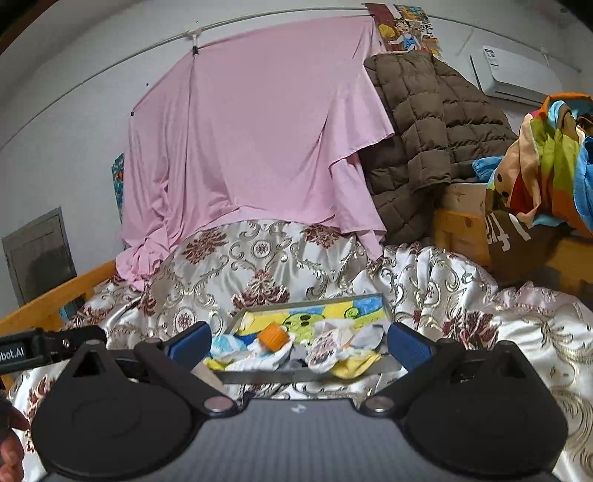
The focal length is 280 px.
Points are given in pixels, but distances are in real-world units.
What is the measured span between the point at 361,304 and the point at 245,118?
93.0cm

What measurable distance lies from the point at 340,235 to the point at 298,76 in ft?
2.579

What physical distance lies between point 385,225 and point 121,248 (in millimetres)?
1288

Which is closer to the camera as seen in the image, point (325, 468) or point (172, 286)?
point (325, 468)

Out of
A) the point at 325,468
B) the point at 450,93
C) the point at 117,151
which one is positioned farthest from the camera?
the point at 117,151

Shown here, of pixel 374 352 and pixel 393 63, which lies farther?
pixel 393 63

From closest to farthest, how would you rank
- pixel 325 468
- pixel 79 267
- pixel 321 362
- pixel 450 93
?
pixel 325 468, pixel 321 362, pixel 450 93, pixel 79 267

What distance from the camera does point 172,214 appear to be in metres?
1.104

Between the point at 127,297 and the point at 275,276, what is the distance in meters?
0.458

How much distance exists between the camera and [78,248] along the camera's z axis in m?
1.248

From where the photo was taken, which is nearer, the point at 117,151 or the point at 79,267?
the point at 117,151

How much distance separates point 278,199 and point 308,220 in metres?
0.153

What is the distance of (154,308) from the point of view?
2.245ft

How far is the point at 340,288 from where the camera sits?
71.4cm

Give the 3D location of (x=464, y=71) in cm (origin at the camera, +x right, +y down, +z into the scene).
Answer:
(93.8, -106.5, 108.5)

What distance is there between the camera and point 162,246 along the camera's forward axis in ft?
3.358

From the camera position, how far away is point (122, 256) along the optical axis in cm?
92.2

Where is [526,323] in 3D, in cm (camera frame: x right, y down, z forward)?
(30.6, 8.8, 26.9)

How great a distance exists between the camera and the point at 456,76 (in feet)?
2.400

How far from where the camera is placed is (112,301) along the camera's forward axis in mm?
671

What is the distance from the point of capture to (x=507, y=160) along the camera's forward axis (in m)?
0.329

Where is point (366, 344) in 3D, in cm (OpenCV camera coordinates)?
(10.4, 13.5, 40.8)

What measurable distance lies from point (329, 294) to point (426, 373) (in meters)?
0.640
